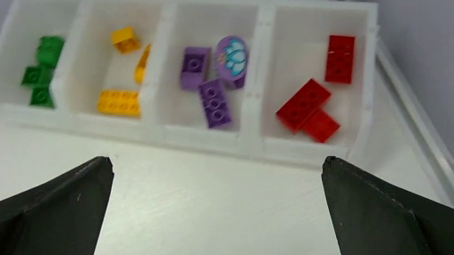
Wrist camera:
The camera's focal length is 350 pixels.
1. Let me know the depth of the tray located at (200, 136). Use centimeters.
Looks like 40.6 cm.
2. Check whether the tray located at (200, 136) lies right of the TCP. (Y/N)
N.
